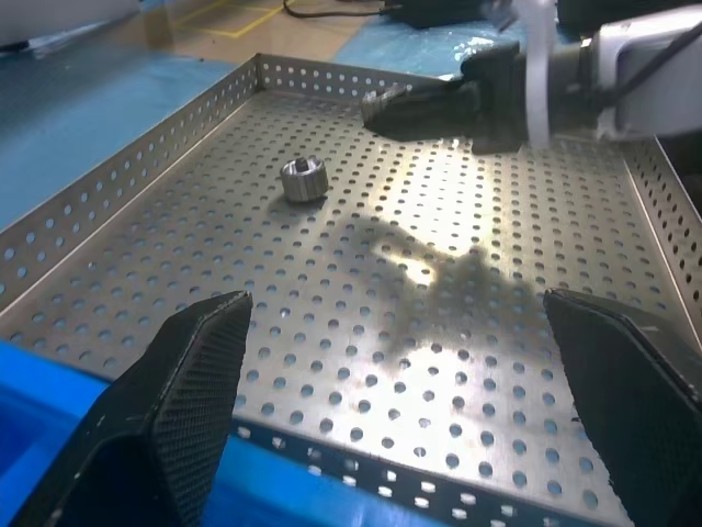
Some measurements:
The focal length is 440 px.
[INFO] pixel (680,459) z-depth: 6 cm
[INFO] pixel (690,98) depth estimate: 21 cm
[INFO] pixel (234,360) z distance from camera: 9 cm
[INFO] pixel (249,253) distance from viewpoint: 30 cm
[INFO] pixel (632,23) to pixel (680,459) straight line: 24 cm
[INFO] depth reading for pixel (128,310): 26 cm
